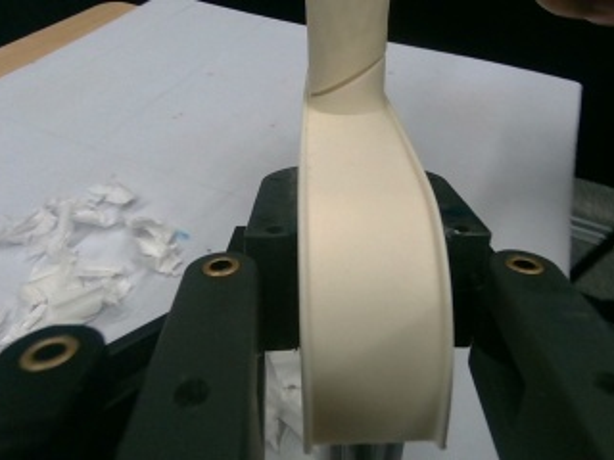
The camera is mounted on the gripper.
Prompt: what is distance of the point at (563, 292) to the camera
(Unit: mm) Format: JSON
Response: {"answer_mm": 68}

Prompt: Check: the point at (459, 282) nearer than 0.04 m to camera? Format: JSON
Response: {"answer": false}

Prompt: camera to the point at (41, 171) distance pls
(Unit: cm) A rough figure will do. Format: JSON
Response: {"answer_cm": 31}

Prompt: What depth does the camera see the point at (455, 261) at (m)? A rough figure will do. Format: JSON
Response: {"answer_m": 0.08}

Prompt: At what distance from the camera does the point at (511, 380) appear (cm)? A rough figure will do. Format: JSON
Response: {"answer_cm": 7}

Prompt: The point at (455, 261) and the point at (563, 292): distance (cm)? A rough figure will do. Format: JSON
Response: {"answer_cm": 2}

